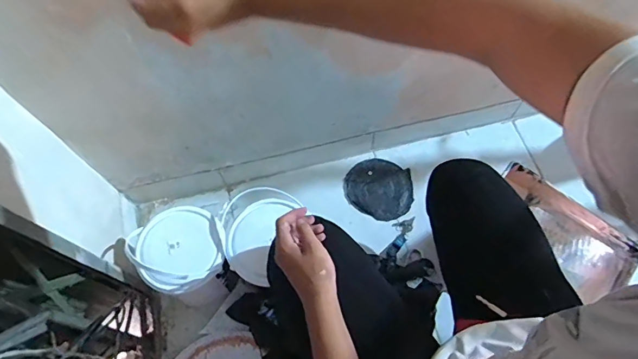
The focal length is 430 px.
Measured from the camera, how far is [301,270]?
605 mm

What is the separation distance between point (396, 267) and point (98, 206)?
0.660 m

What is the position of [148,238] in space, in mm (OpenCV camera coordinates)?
(-333, 115, 839)

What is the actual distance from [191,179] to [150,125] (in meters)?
0.231

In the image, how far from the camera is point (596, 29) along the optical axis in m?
0.324

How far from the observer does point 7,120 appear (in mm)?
665

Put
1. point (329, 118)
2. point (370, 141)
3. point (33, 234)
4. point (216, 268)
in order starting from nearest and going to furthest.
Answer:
point (33, 234)
point (216, 268)
point (329, 118)
point (370, 141)

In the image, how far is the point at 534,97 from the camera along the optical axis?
0.353 metres

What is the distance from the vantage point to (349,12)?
413mm

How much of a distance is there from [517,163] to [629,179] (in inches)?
30.21

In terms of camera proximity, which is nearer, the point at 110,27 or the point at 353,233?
the point at 110,27

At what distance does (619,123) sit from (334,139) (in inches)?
30.51

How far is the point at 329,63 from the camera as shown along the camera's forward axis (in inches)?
35.30

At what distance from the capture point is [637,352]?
0.262 metres

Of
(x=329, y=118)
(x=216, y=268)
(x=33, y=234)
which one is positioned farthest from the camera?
(x=329, y=118)

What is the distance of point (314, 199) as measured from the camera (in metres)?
1.106

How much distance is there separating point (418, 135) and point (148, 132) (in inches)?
25.14

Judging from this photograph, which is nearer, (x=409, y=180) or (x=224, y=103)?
(x=224, y=103)

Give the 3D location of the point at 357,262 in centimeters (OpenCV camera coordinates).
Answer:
(6.5, 13.9, 71.8)

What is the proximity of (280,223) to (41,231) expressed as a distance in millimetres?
351

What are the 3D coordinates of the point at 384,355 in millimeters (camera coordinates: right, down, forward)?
(100, 266, 650)

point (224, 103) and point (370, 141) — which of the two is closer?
point (224, 103)

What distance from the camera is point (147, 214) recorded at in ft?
3.597
